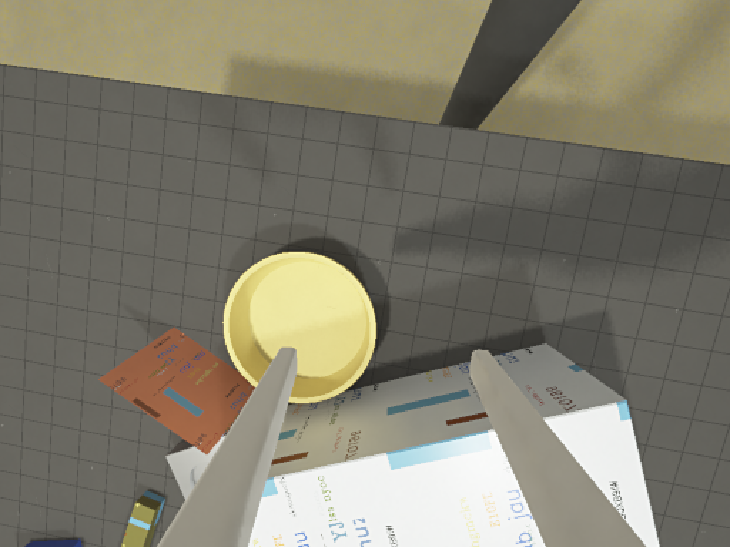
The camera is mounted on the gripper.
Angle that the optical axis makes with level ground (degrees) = 82
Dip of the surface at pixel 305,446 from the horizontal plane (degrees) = 90
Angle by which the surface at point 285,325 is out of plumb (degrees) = 90
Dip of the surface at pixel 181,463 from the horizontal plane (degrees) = 0
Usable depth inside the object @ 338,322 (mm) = 24
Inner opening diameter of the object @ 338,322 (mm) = 101
